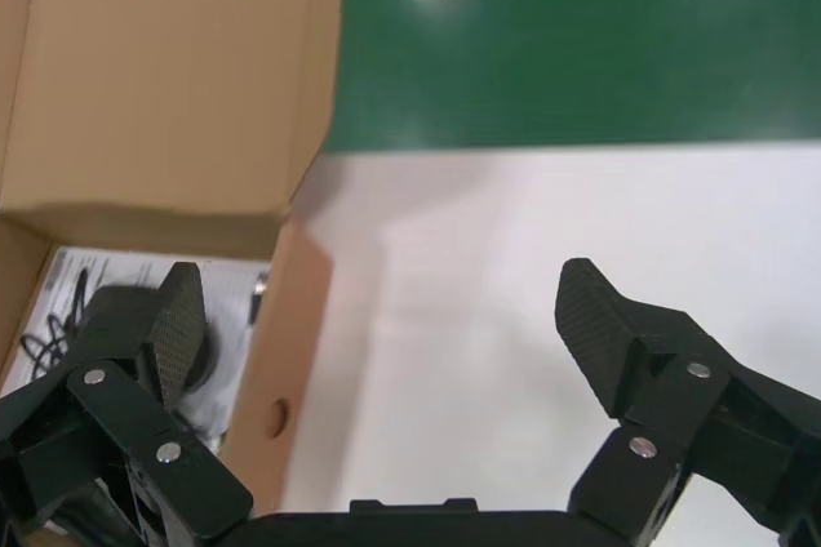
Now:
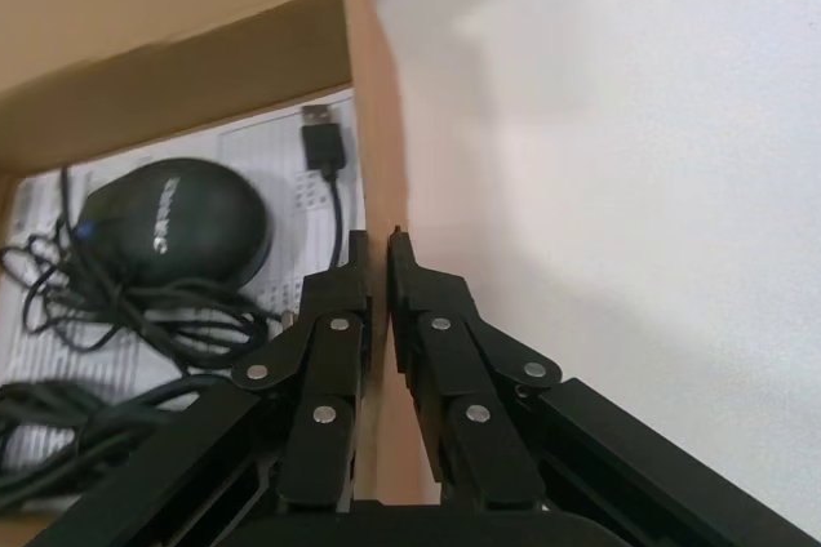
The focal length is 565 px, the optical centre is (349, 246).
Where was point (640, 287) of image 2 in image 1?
[428, 470]
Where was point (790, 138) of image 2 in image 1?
[524, 379]
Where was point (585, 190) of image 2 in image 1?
[403, 395]
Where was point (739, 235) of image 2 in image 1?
[488, 443]
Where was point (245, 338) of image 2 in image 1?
hidden
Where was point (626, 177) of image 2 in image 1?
[428, 390]
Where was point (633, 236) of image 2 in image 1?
[427, 433]
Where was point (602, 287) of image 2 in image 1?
[405, 467]
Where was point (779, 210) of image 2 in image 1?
[512, 429]
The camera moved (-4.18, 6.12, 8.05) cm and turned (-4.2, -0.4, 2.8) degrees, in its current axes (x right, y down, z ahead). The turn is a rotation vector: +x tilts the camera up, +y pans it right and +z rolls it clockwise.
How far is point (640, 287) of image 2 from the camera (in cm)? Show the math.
Match in image 1: (428, 470)
Lens distortion: small
Without the rotation = (428, 470) rotated by (4.2, 0.4, -2.8) degrees = (440, 419)
Parallax in x = 440 - 640 = -200 px
Pixels from centre = 440 - 349 = 91 px
Depth = (focal length * move right - pixels from centre * move ahead) / parallax = (565 * (-4.18) - 91 * 8.05) / (-200) = (-2361.7 - 732.55) / (-200) = -3094.25 / (-200) = 15.5 cm
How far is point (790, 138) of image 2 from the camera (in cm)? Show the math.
Match in image 1: (524, 379)
Lens distortion: small
Without the rotation = (524, 379) rotated by (4.2, 0.4, -2.8) degrees = (531, 328)
Parallax in x = 531 - 790 = -259 px
Pixels from centre = 531 - 349 = 182 px
Depth = (focal length * move right - pixels from centre * move ahead) / parallax = (565 * (-4.18) - 182 * 8.05) / (-259) = (-2361.7 - 1465.1) / (-259) = -3826.8 / (-259) = 14.8 cm
